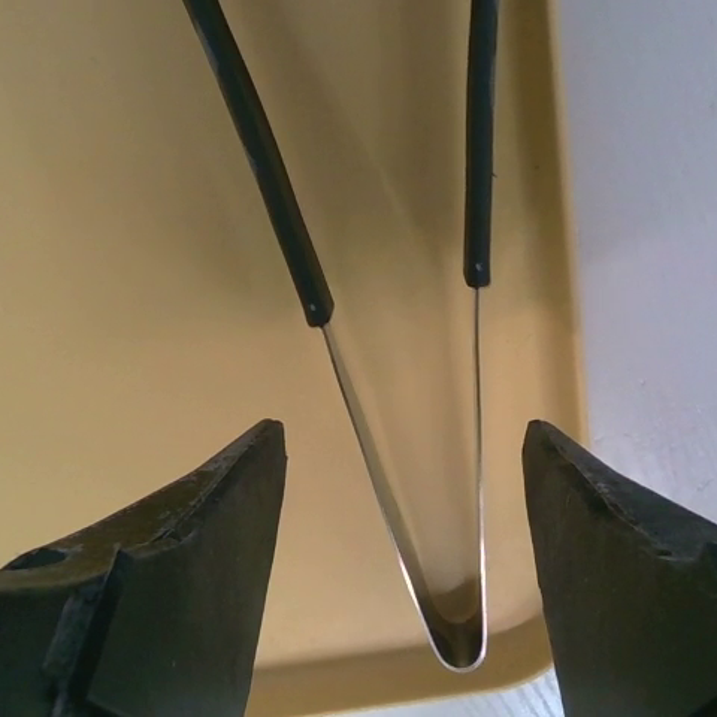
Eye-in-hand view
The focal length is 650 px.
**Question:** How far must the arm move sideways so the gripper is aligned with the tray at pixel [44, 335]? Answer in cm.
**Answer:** left: 9.9 cm

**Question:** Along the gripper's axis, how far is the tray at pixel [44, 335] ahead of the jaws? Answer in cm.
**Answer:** 3.4 cm

